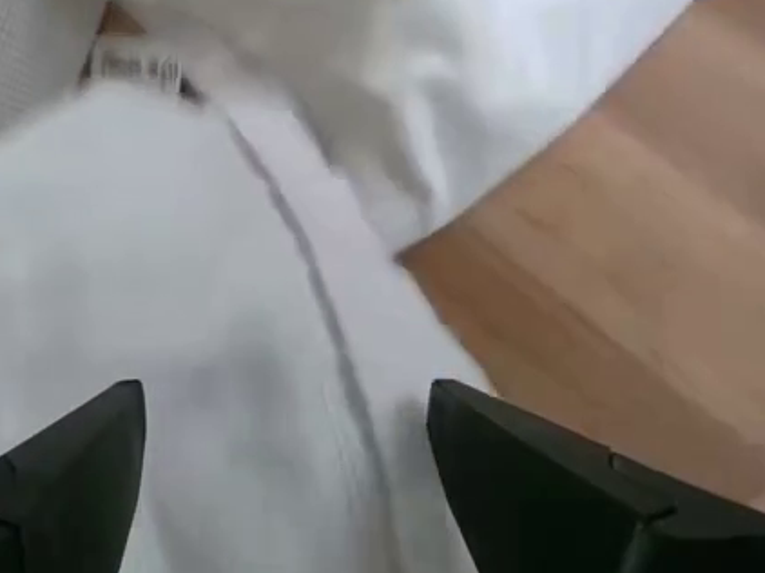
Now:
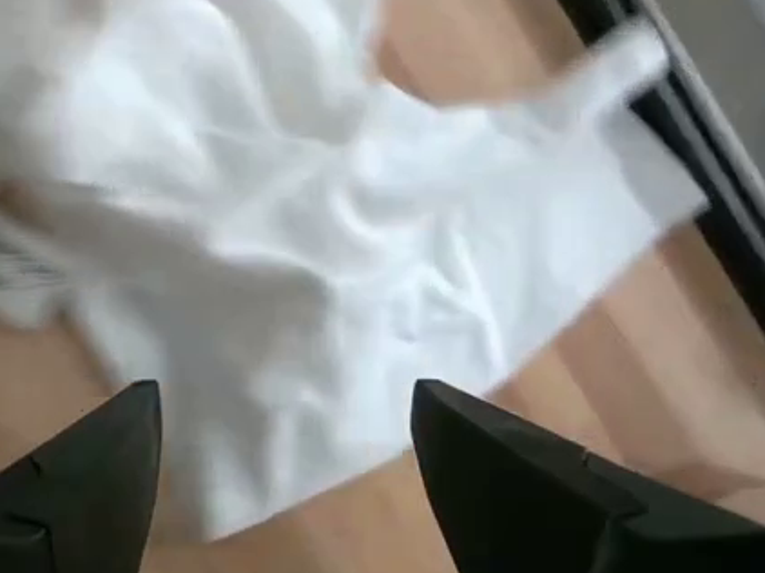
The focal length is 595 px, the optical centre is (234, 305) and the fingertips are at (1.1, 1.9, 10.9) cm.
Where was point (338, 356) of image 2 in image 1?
[444, 5]
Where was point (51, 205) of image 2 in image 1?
[143, 6]
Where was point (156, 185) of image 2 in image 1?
out of view
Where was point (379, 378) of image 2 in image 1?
[512, 11]
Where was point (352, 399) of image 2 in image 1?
[483, 44]
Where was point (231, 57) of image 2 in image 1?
out of view
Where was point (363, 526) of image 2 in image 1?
[562, 209]
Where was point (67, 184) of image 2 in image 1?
out of view
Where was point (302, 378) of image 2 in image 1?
[412, 47]
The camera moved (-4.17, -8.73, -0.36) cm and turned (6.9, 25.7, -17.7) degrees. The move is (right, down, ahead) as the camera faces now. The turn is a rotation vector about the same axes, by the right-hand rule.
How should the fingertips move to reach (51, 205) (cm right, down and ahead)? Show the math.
In image 1: (143, 6)
Lens distortion: small
Corrected for the turn = (143, 6) rotated by (-6.9, -25.7, 17.7) degrees = (-50, -3)
Disparity in y = -3 - 205 = -208 px
Pixels from centre = -3 - 305 = -308 px
Depth = (focal length · move down - pixels from centre · move ahead) / disparity = (595 · (-8.73) - (-308) · (-0.36)) / (-208) = (-5194.35 - 110.88) / (-208) = -5305.23 / (-208) = 25.5 cm
Right of the camera = (x - centre x) · depth / focal length = (51 - 234) · 25.5 / 595 = -7.8 cm
Down from the camera = (y - centre y) · depth / focal length = (205 - 305) · 25.5 / 595 = -4.3 cm
Offset = (right, down, depth) - fingertips = (-7.8, -4.3, 25.5) - (1.1, 1.9, 10.9) = (-8.9, -6.2, 14.6) cm
Is that point where the fingertips would close? no
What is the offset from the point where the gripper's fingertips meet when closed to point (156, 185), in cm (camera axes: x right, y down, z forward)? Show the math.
In image 1: out of view, so can't triangulate
Depth by eye ≈ 25.6 cm
Right of the camera = (x - centre x) · depth / focal length = (156 - 234) · 25.6 / 595 = -3.4 cm
Down from the camera = (y - centre y) · depth / focal length = (185 - 305) · 25.6 / 595 = -5.2 cm
Offset = (right, down, depth) - fingertips = (-3.4, -5.2, 25.6) - (1.1, 1.9, 10.9) = (-4.5, -7.1, 14.7) cm
Is that point where the fingertips would close? no
